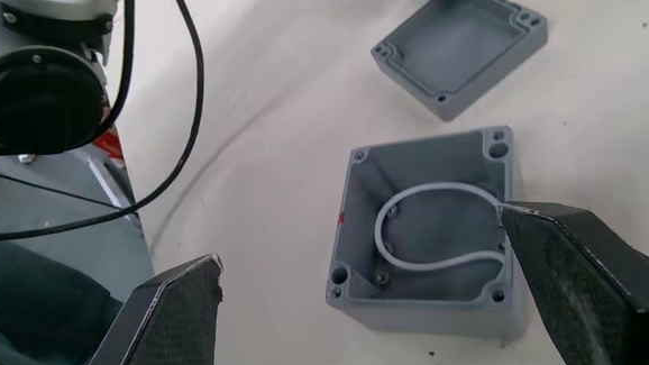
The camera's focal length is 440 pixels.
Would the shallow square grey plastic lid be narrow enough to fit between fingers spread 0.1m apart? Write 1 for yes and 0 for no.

1

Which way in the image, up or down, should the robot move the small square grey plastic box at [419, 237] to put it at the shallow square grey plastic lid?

Up.

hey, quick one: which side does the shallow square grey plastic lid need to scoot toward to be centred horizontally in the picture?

Left.

